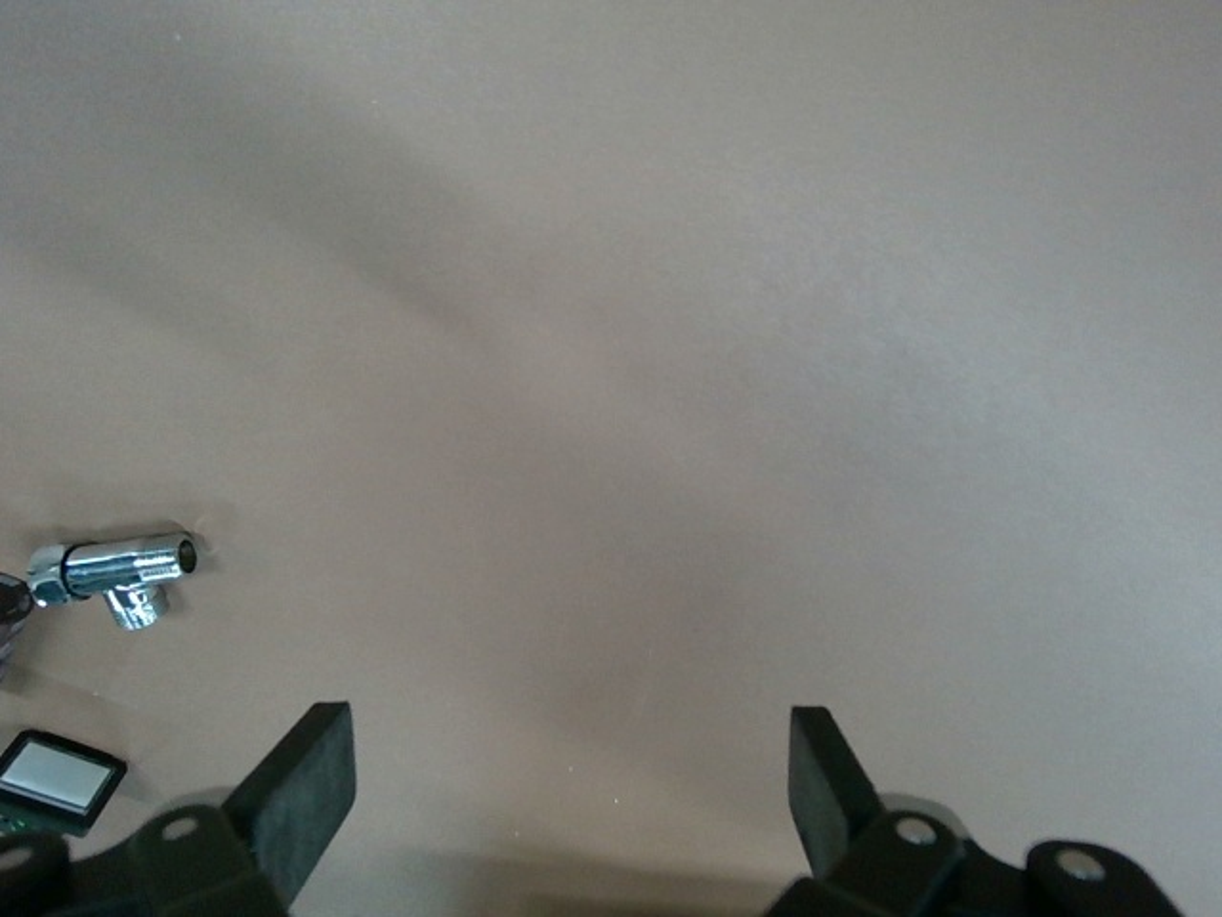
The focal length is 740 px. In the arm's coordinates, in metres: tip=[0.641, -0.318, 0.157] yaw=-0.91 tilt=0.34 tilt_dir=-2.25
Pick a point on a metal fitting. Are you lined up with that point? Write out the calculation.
Metal fitting: at (125, 572)
Going straight down, the gripper lands at: (558, 458)
Error right in the image ≈ -0.180 m
Error up in the image ≈ -0.034 m
Image right, in the arm's axes = (cos(yaw), sin(yaw)) = (cos(-0.91), sin(-0.91)) = (0.614, -0.790)
Image up, in the arm's axes = (-sin(yaw), cos(yaw)) = (0.790, 0.614)
Move = error right * image right + error up * image up = -0.180 * (0.614, -0.790) + (-0.034) * (0.790, 0.614) = (-0.137, 0.121) m
Goal = tip + move = (0.641, -0.318) + (-0.137, 0.121) = (0.504, -0.197) m
Distance to move = sqrt((-0.137)^2 + 0.121^2) = 0.183 m
Lined up (within 0.02 m)? 0.183 >= 0.02, so no
